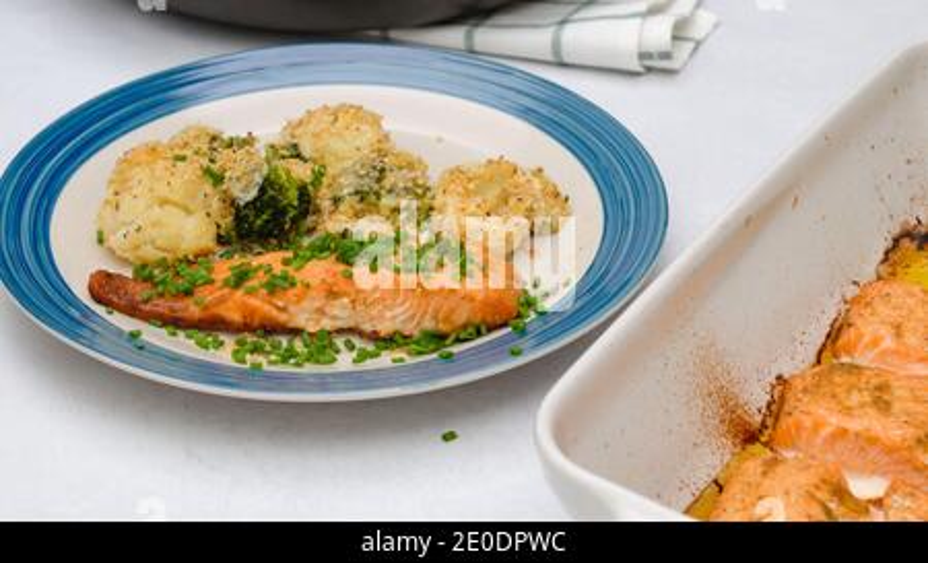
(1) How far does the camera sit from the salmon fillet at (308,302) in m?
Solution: 0.789 meters
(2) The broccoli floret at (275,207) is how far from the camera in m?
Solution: 0.847 meters
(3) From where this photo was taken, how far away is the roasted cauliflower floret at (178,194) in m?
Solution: 0.849 meters
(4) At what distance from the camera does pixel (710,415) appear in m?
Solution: 0.715 meters
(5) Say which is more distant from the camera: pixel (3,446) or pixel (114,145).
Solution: Pixel (114,145)
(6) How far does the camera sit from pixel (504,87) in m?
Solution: 0.942 meters
